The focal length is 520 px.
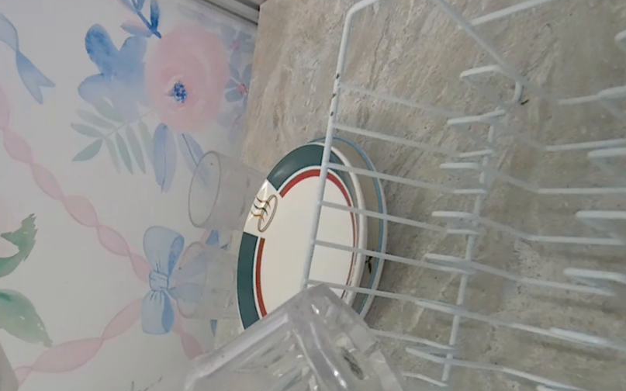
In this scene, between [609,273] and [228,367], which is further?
[609,273]

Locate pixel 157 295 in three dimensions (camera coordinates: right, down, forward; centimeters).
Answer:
(-22.3, 13.3, 70.1)

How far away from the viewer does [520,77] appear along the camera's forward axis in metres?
0.395

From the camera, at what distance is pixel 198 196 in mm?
750

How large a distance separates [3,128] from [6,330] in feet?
0.751

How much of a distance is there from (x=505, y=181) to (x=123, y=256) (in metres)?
0.492

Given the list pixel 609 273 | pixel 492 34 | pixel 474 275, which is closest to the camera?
pixel 609 273

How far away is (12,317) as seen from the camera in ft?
1.899

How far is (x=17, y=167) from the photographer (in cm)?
61.0

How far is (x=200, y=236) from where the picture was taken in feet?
2.473

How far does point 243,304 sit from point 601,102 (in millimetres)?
353

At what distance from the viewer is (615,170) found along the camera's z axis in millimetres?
337

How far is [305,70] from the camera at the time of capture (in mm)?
654

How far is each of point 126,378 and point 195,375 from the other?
1.829 ft

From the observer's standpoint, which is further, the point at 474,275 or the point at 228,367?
the point at 474,275

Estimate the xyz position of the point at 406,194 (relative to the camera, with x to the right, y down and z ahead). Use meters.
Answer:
(0.075, 0.004, 0.470)

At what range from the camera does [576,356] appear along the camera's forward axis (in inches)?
12.71

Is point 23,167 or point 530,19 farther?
point 23,167

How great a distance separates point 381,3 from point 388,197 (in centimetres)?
18.8

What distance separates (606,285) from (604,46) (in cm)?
13.8

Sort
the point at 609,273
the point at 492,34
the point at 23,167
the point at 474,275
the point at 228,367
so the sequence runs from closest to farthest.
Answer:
the point at 228,367 < the point at 609,273 < the point at 474,275 < the point at 492,34 < the point at 23,167

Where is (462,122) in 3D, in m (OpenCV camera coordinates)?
(0.106, -0.046, 0.422)

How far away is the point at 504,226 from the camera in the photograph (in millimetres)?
377
